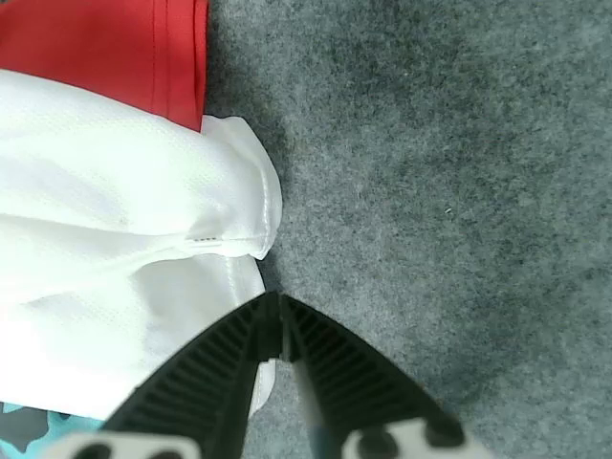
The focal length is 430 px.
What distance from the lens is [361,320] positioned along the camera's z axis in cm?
24.1

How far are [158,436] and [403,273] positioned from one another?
6.93 inches

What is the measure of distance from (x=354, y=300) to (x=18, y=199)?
163mm

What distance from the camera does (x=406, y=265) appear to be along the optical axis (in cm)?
23.3

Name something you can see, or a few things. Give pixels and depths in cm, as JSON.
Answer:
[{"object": "red shirt", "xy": [106, 49], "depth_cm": 17.8}, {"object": "white shirt", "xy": [106, 220], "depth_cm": 14.7}]

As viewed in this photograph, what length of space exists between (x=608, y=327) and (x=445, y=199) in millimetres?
117

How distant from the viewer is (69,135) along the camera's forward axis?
5.49 inches

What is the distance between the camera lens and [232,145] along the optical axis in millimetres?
179

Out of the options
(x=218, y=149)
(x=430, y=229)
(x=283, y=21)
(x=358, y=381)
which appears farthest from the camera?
(x=430, y=229)

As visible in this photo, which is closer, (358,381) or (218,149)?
(358,381)

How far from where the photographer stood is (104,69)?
0.581 ft

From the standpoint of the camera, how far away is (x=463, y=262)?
0.759 ft

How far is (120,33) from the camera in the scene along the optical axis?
181 mm

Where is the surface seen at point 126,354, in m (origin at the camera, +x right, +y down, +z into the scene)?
(-0.067, 0.046, 0.162)

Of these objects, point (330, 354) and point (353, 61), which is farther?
point (353, 61)

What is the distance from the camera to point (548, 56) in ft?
0.675

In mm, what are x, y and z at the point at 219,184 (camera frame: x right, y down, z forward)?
(-32, -18, 163)

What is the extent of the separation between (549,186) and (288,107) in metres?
0.138
